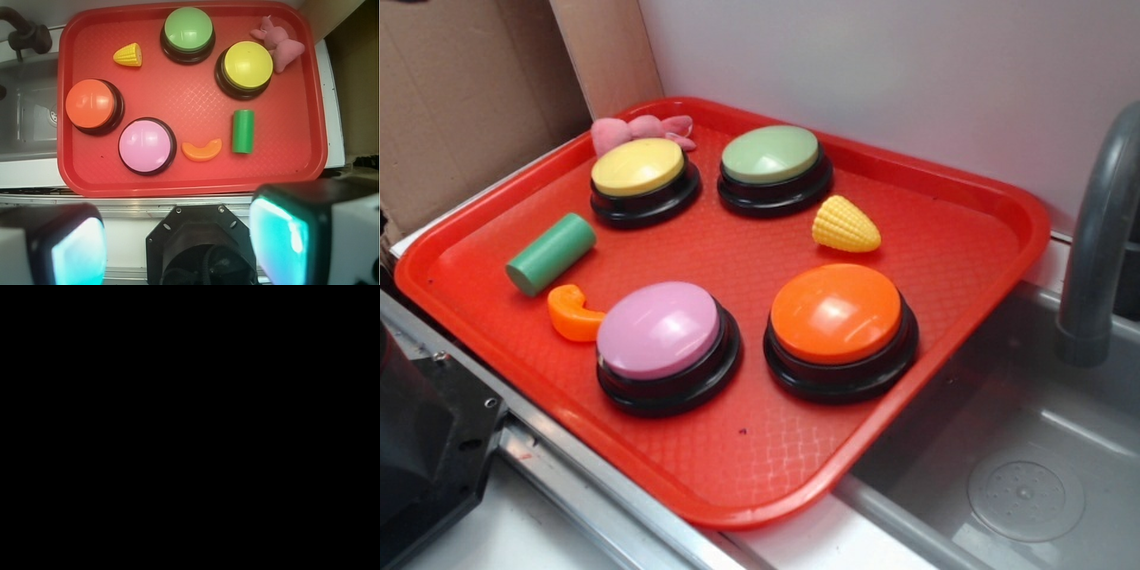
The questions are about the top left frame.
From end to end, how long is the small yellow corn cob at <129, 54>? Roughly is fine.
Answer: About 4 centimetres
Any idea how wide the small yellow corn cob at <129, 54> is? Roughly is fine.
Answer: About 3 centimetres
